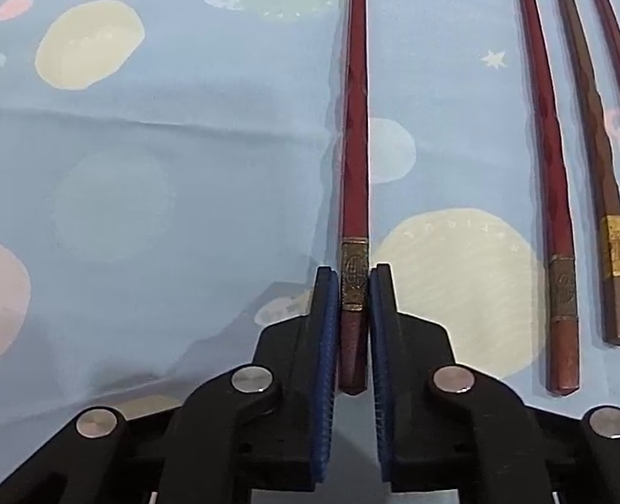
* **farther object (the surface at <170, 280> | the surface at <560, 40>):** The surface at <560, 40>
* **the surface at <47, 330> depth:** 13.4 centimeters
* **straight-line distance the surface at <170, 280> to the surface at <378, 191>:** 6.5 centimeters
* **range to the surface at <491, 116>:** 15.6 centimeters
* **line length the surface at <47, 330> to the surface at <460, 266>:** 12.0 centimeters
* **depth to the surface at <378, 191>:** 14.8 centimeters
